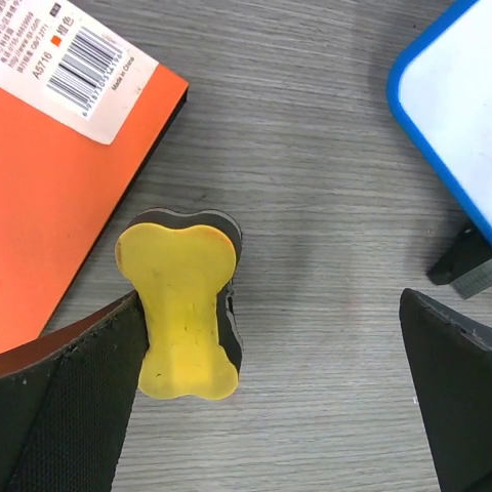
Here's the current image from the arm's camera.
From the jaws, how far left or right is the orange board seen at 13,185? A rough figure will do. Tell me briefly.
About 100 millimetres left, I think.

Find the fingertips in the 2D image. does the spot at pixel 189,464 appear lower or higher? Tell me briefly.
The spot at pixel 189,464 is lower in the 2D image.

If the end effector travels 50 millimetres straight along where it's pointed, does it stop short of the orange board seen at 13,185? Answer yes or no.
no

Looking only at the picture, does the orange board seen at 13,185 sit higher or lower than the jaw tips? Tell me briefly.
The orange board seen at 13,185 is higher in the picture.

